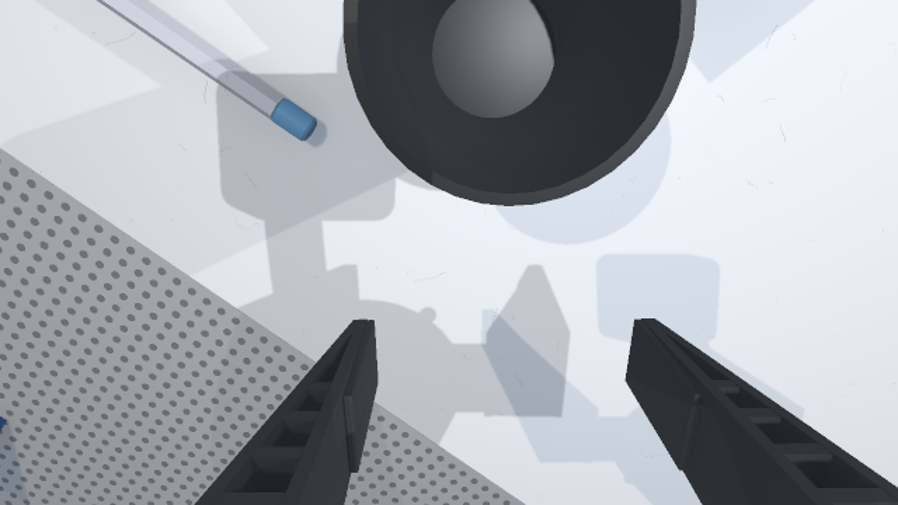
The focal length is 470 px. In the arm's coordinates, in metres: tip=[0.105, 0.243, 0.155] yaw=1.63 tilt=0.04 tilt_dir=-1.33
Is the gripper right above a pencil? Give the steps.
Pencil: pixel (215, 65)
Where the gripper would land: (486, 236)
Gap right in the image ≈ -0.101 m
Gap up in the image ≈ 0.068 m
Image right, in the arm's axes = (cos(yaw), sin(yaw)) = (cos(1.63), sin(1.63)) = (-0.059, 0.998)
Image up, in the arm's axes = (-sin(yaw), cos(yaw)) = (-0.998, -0.059)
Move = gap right × image right + gap up × image up = -0.101 × (-0.059, 0.998) + 0.068 × (-0.998, -0.059) = (-0.062, -0.105) m
Target = tip + move = (0.105, 0.243) + (-0.062, -0.105) = (0.043, 0.138) m
Length of the move = √((-0.062)² + (-0.105)²) = 0.122 m
Lined up (within 0.02 m)? 0.122 ≥ 0.02, so no
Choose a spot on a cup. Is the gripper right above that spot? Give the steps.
Cup: pixel (515, 87)
Where the gripper would land: (486, 236)
Gap right in the image ≈ 0.010 m
Gap up in the image ≈ 0.061 m
Image right, in the arm's axes = (cos(yaw), sin(yaw)) = (cos(1.63), sin(1.63)) = (-0.059, 0.998)
Image up, in the arm's axes = (-sin(yaw), cos(yaw)) = (-0.998, -0.059)
Move = gap right × image right + gap up × image up = 0.010 × (-0.059, 0.998) + 0.061 × (-0.998, -0.059) = (-0.061, 0.006) m
Target = tip + move = (0.105, 0.243) + (-0.061, 0.006) = (0.044, 0.249) m
Length of the move = √((-0.061)² + 0.006²) = 0.061 m
Lined up (within 0.02 m)? 0.061 ≥ 0.02, so no
